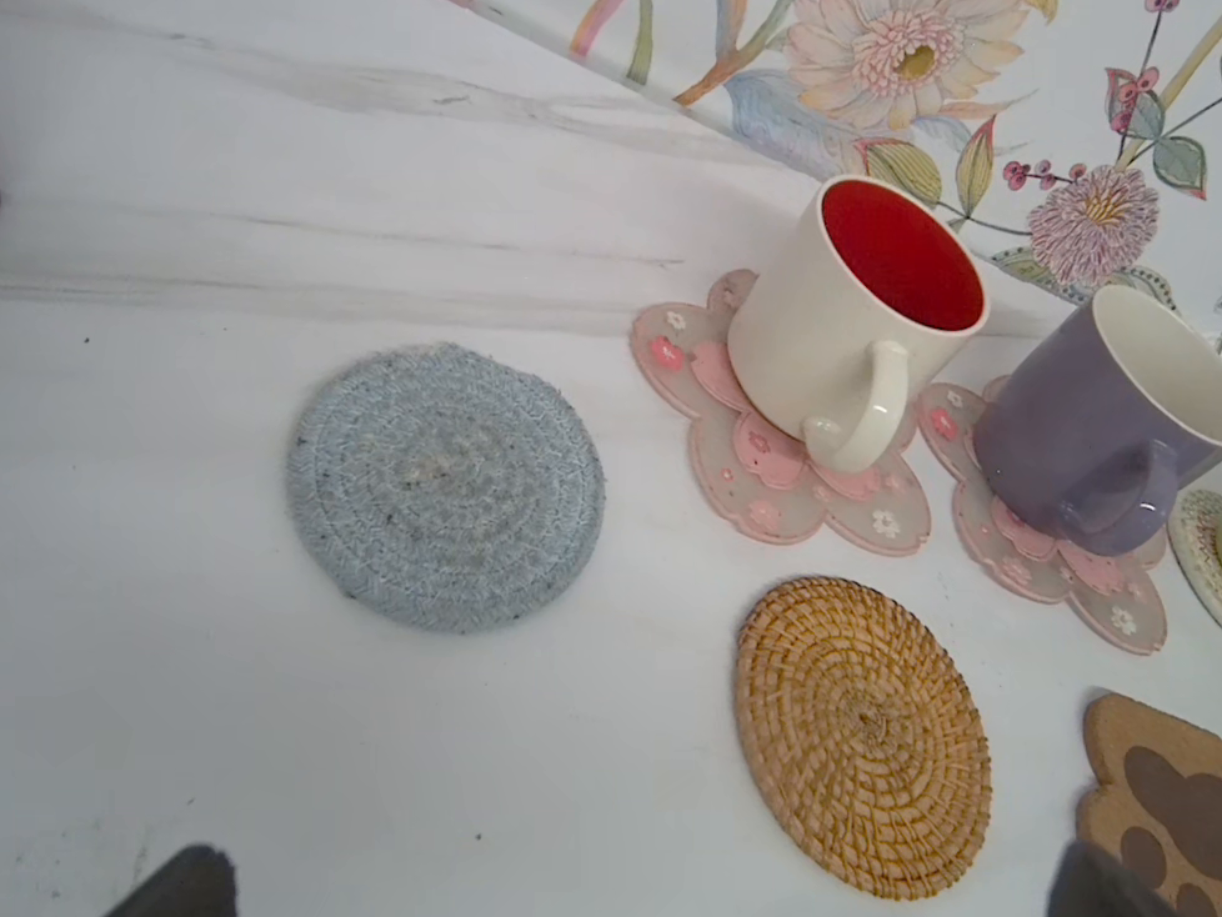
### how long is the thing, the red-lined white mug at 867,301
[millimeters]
The longest visible dimension of the red-lined white mug at 867,301 is 111 millimeters.

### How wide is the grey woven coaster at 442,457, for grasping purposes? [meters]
The real width of the grey woven coaster at 442,457 is roughly 0.104 meters.

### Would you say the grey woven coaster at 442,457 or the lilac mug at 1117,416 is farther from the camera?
Comparing how far the grey woven coaster at 442,457 and the lilac mug at 1117,416 are from the camera, the farther is the lilac mug.

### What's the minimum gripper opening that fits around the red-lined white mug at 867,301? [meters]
The red-lined white mug at 867,301 is roughly 0.077 meters across.

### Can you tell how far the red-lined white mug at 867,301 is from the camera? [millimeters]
Seen from the camera, the red-lined white mug at 867,301 lies at a depth of 314 millimeters.

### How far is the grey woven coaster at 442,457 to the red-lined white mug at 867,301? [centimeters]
The straight-line distance between the grey woven coaster at 442,457 and the red-lined white mug at 867,301 is 16.3 centimeters.

